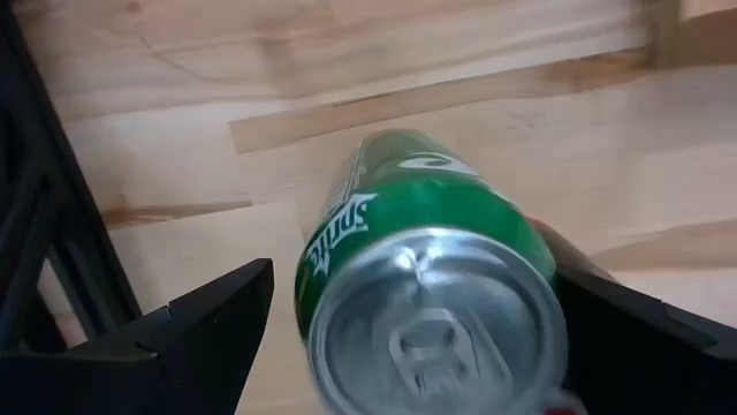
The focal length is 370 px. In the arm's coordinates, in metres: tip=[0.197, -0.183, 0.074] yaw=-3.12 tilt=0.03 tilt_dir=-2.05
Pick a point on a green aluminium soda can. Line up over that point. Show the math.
Green aluminium soda can: pixel (432, 288)
Where the gripper would land: (405, 275)
Offset right in the picture ≈ 0.002 m
Offset up in the picture ≈ 0.015 m, ignoring height (the point only appears below the landing spot because of the viewpoint)
Picture right, in the arm's axes = (cos(yaw), sin(yaw)) = (cos(-3.12), sin(-3.12)) = (-1.000, -0.022)
Picture up, in the arm's axes = (-sin(yaw), cos(yaw)) = (0.022, -1.000)
Move = offset right × picture right + offset up × picture up = 0.002 × (-1.000, -0.022) + 0.015 × (0.022, -1.000) = (-0.002, -0.015) m
Goal = tip + move = (0.197, -0.183) + (-0.002, -0.015) = (0.195, -0.198) m
Length of the move = √((-0.002)² + (-0.015)²) = 0.015 m
Lined up before moving (within 0.02 m)? 0.015 < 0.02, so yes
